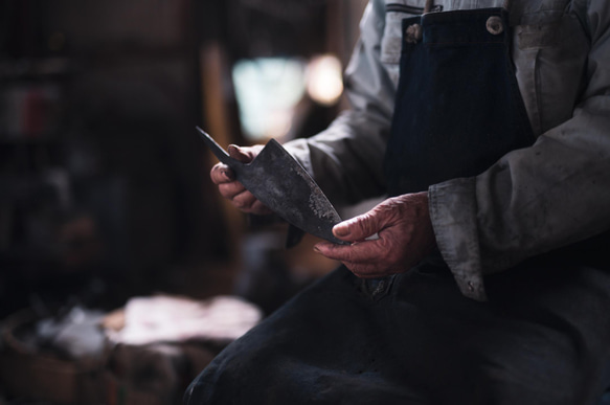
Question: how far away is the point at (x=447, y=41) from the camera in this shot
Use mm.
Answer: 1196 mm

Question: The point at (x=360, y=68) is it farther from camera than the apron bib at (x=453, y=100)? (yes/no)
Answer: yes

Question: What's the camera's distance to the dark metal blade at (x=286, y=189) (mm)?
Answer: 1157 mm

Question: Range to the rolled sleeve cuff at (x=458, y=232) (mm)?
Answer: 1067 mm

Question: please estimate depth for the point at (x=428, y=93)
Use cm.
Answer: 122.4 cm

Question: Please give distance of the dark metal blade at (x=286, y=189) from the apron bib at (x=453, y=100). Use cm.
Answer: 27.6 cm

